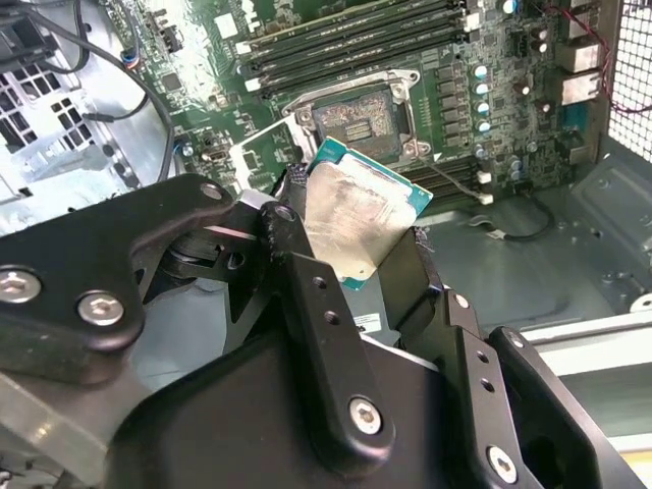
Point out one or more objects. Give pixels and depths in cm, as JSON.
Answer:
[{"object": "cpu", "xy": [357, 209], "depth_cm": 14.4}]

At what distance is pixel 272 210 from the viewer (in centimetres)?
11.3

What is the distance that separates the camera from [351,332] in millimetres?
78

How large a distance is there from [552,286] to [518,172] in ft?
0.345

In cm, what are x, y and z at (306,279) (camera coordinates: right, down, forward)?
(-0.4, 0.8, 8.5)

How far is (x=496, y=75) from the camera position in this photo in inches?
11.20

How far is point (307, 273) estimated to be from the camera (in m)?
0.088

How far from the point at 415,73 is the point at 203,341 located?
0.817 feet

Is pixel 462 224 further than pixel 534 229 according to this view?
Yes

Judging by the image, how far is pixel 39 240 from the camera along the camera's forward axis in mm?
65

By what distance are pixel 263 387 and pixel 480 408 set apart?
0.138 feet

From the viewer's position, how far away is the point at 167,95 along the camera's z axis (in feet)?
0.975

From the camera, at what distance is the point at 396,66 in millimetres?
282

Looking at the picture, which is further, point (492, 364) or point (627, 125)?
point (627, 125)

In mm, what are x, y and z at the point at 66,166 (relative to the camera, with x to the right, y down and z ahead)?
(-163, -48, 254)

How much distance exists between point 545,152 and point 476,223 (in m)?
0.077

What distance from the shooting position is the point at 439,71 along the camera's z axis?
0.280m

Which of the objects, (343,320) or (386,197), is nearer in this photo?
(343,320)
